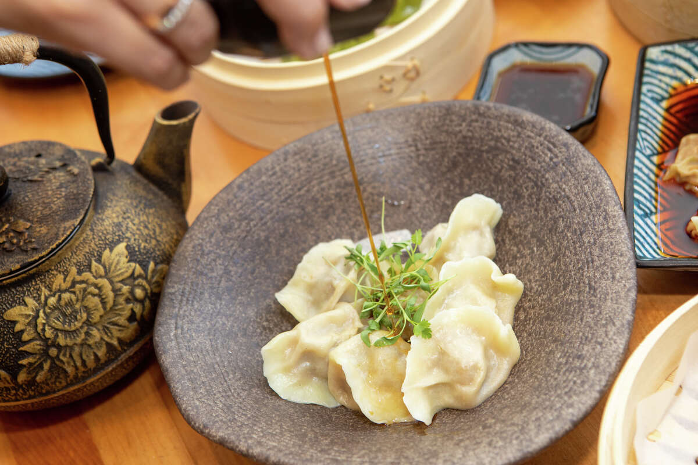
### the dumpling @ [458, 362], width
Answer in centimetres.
6.8

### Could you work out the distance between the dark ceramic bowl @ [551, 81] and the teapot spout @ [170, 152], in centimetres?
27.4

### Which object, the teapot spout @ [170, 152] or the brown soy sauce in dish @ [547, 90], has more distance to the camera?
brown soy sauce in dish

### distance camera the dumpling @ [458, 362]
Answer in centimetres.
47.8

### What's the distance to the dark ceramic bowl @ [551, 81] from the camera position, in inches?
25.7

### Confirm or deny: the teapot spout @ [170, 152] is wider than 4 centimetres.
No.

